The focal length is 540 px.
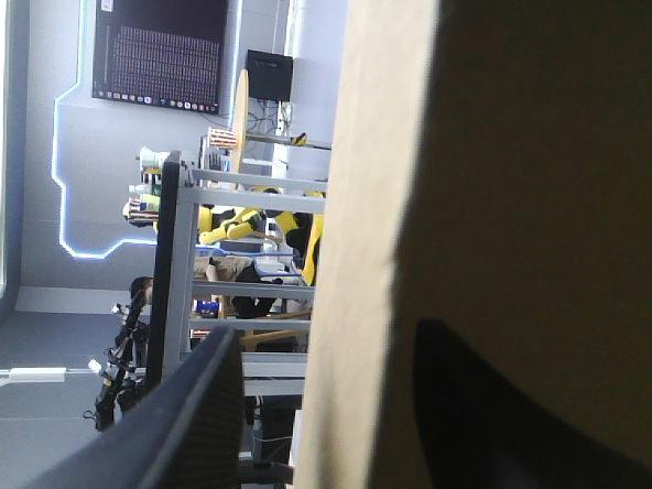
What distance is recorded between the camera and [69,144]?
662.9 cm

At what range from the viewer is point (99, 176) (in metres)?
6.801

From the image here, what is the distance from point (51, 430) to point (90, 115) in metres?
3.645

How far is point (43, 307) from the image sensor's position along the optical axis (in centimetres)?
665.8

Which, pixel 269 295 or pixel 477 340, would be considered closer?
pixel 477 340

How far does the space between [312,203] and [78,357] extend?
4763 mm

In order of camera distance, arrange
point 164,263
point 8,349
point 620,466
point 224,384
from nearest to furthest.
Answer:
point 620,466 < point 224,384 < point 164,263 < point 8,349

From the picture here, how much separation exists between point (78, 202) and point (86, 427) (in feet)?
9.836

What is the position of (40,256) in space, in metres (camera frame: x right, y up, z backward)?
(-3.569, -0.140, -6.852)

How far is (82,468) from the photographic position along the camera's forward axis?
2.71 inches

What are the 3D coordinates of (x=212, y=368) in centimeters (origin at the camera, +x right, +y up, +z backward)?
(-2.0, -2.2, -9.6)

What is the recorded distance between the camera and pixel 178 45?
6618mm

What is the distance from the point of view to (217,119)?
6.902 metres

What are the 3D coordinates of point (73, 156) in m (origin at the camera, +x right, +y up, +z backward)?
(-3.104, 1.080, -6.675)

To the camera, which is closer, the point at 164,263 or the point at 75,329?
the point at 164,263

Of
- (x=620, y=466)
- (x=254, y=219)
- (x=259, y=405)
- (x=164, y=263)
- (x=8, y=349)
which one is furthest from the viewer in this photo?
(x=8, y=349)

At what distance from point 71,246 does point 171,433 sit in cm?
753.1

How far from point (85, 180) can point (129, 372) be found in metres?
5.275

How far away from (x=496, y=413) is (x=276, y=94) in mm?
6733

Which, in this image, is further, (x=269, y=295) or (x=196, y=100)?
(x=196, y=100)

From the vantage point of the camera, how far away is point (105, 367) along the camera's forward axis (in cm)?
228.0

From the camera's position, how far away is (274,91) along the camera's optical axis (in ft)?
21.391

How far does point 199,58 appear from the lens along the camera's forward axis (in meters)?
6.695
